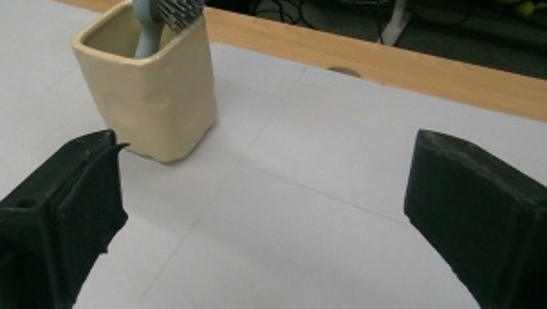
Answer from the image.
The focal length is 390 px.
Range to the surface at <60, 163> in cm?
7.7
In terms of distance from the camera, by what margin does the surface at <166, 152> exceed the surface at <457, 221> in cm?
22.5
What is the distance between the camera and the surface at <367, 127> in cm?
35.9
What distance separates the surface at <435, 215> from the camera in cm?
9.5
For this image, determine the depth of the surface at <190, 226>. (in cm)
29.1
